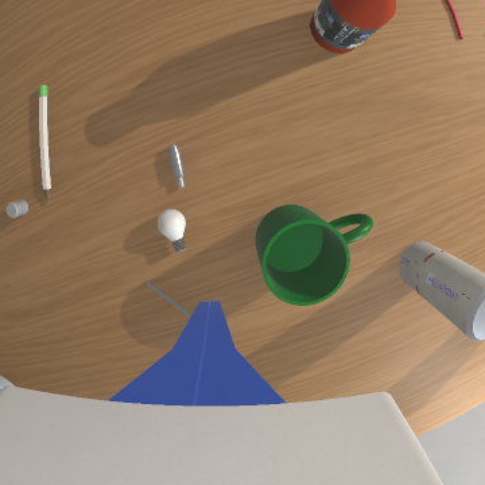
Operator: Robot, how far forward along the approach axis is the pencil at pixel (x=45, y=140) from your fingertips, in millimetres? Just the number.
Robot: 155
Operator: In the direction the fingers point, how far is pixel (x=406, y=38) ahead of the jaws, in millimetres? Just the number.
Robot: 155
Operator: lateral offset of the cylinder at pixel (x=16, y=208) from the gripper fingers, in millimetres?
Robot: left by 213
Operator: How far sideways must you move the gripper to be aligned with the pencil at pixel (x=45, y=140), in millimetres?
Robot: left by 179
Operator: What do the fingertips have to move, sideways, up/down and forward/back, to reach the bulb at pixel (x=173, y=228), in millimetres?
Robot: left by 40, up by 11, forward by 135
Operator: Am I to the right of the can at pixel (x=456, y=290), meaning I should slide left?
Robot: No.
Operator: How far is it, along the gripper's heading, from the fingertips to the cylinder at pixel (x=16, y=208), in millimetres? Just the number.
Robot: 141
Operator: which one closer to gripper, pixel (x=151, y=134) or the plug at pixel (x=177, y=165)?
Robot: plug at pixel (x=177, y=165)
